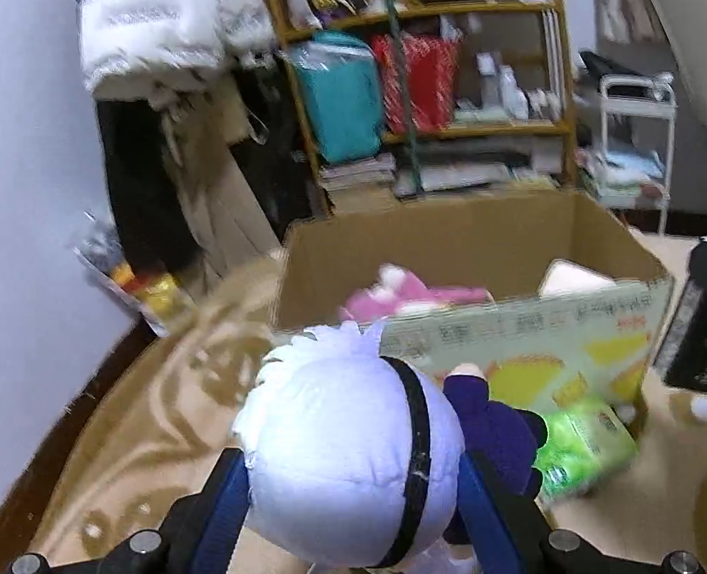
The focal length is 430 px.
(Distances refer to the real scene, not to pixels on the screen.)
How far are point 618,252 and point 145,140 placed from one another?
98.2 centimetres

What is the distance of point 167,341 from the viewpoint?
0.507m

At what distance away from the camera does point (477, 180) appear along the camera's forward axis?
1.091 metres

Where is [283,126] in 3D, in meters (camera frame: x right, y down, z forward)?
(-0.197, -0.465, 1.169)

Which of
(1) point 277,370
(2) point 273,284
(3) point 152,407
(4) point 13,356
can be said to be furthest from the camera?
(4) point 13,356

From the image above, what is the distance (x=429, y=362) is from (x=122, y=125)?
3.162 feet

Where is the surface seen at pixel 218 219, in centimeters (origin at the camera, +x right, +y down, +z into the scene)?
(-35.7, -18.5, 110.6)

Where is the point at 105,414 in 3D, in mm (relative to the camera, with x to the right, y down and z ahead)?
(-308, 148, 453)

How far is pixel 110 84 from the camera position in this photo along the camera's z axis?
635 mm

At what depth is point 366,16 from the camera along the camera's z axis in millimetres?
902

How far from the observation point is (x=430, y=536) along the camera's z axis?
0.347 feet

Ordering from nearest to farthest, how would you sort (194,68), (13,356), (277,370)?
(277,370) < (194,68) < (13,356)

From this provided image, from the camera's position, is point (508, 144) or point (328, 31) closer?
point (328, 31)

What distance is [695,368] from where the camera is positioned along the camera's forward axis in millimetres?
134

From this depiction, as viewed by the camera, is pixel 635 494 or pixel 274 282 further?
pixel 274 282

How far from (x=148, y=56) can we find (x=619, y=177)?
100.6 cm

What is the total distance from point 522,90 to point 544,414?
1062 millimetres

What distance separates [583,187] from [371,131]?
21.73 inches

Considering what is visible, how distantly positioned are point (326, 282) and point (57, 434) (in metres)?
1.009

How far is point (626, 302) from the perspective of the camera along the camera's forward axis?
0.705 ft

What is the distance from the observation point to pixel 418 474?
104mm

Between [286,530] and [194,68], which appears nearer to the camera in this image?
[286,530]

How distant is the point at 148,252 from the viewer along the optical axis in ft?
3.261
